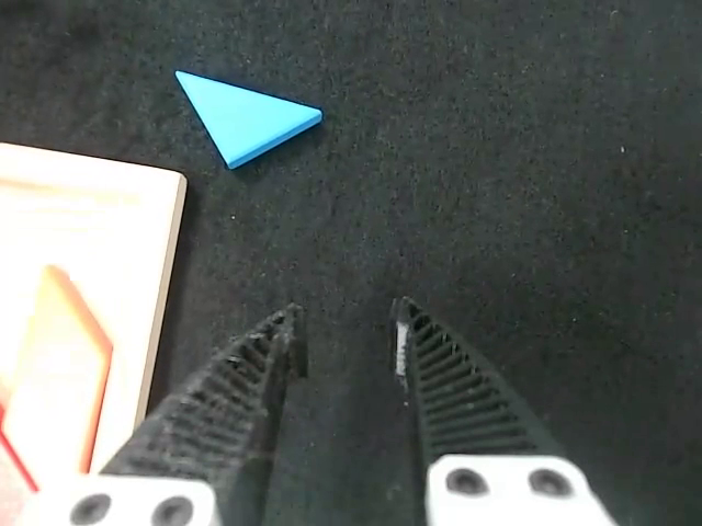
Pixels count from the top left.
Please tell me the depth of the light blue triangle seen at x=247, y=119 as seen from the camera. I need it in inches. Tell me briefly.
Somewhere near 6.2 inches.
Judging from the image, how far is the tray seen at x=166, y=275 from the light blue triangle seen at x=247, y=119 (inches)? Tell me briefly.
Somewhere around 2.2 inches.
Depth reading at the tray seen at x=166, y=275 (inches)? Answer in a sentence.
The depth is 6.1 inches.
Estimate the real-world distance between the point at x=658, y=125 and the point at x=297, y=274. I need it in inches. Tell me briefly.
Roughly 5.3 inches in a straight line.
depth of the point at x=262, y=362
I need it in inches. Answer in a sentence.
The depth is 4.3 inches.
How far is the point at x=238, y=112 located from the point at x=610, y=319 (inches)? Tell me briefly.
~5.4 inches
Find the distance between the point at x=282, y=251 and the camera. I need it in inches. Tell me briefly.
Maybe 6.3 inches.
